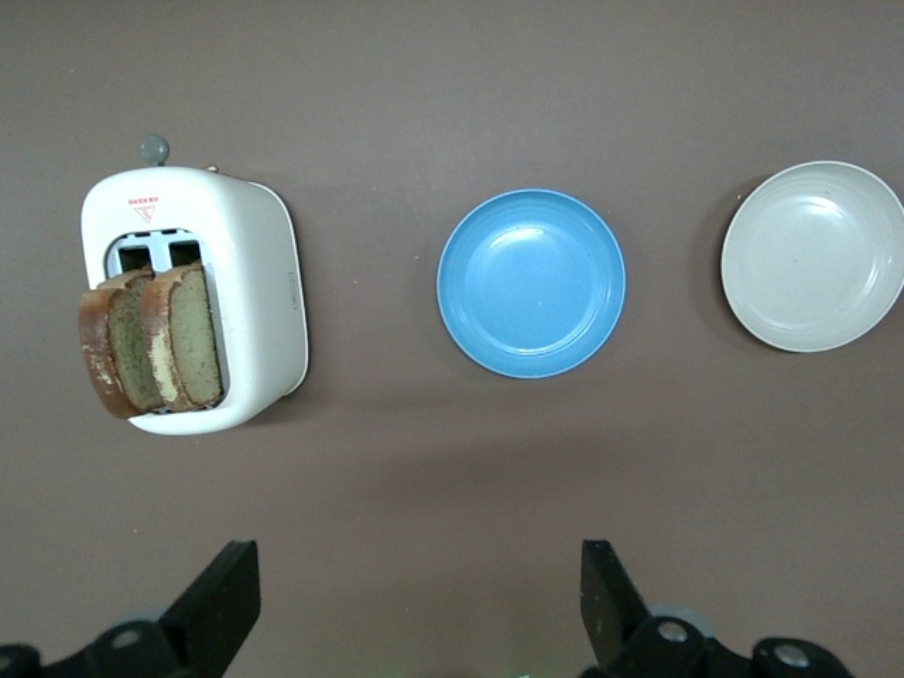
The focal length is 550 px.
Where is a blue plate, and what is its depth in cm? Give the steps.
Position in the image: (531, 264)
Edges: (531, 189), (531, 377)
Size in the image = 377 - 189 = 188 px
Real size ≈ 19.9 cm
Distance = focal length × real size / size in the image = 550 × 19.9 / 188 = 58.2 cm
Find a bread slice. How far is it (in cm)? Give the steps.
Position in the image: (115, 352)
Edges: (114, 277), (125, 418)
Size in the image = √((125 - 114)² + (418 - 277)²) = 141 px
Real size ≈ 10.6 cm
Distance = focal length × real size / size in the image = 550 × 10.6 / 141 = 41.3 cm
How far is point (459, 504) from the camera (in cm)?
64.4
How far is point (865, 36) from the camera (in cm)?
55.7
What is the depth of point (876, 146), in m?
0.57
